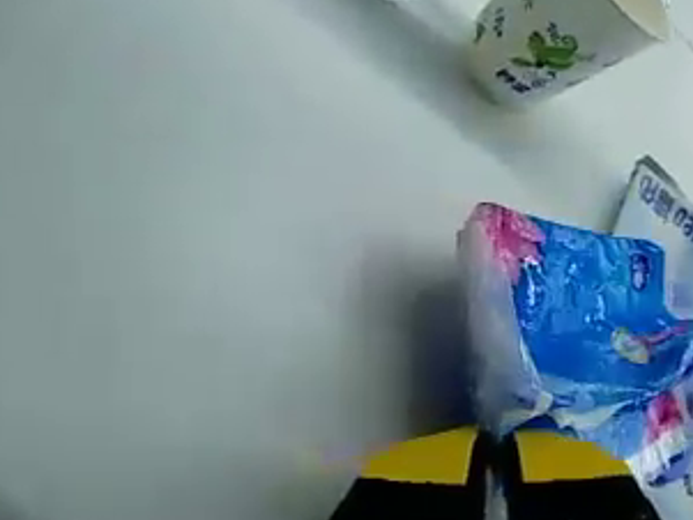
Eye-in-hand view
How far away does the spot at pixel (332, 327) sit from the point where this was shot?
(A) 164.1 centimetres
(B) 34.0 centimetres
(C) 74.7 centimetres
(D) 15.5 centimetres
D

Checking: how far is the spot at pixel (150, 31) from my camera right now?
(A) 5.0 centimetres
(B) 10.7 centimetres
(C) 15.6 centimetres
(D) 7.3 centimetres
C

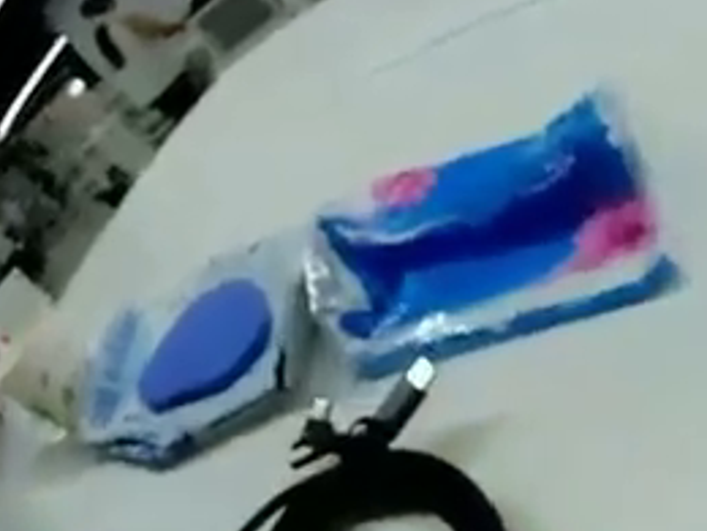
How far away does the spot at pixel (33, 491) sit from the point where this was shot?
(A) 11.3 centimetres
(B) 17.3 centimetres
(C) 40.2 centimetres
(D) 26.4 centimetres
C

Checking: how far is the spot at pixel (118, 113) from my camera right now?
(A) 235.9 centimetres
(B) 372.1 centimetres
(C) 587.0 centimetres
B

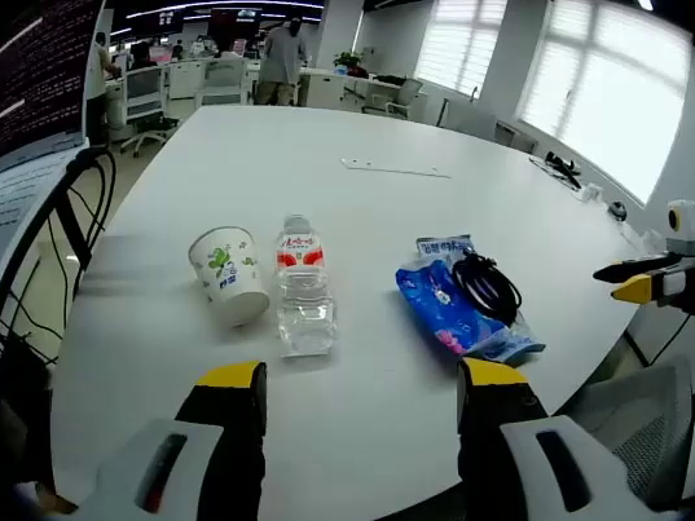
How far away does the spot at pixel (320, 353) sit from the point where this was shot?
(A) 24.2 centimetres
(B) 11.3 centimetres
A

Checking: how far is the spot at pixel (476, 175) from my camera right now?
(A) 72.9 centimetres
(B) 159.8 centimetres
A

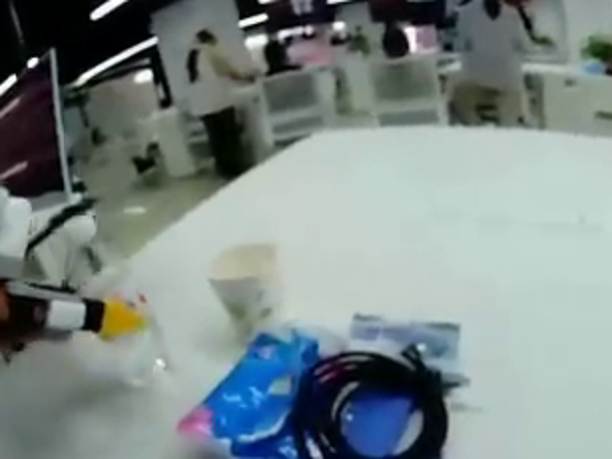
How far away does the spot at pixel (2, 126) sit from the point where this was shot?
(A) 61.4 centimetres
(B) 103.7 centimetres
(C) 175.3 centimetres
(D) 296.3 centimetres
A

Checking: how far is the spot at pixel (216, 136) from my camera right now?
(A) 101.2 centimetres
(B) 185.6 centimetres
(C) 340.4 centimetres
(D) 624.4 centimetres
C

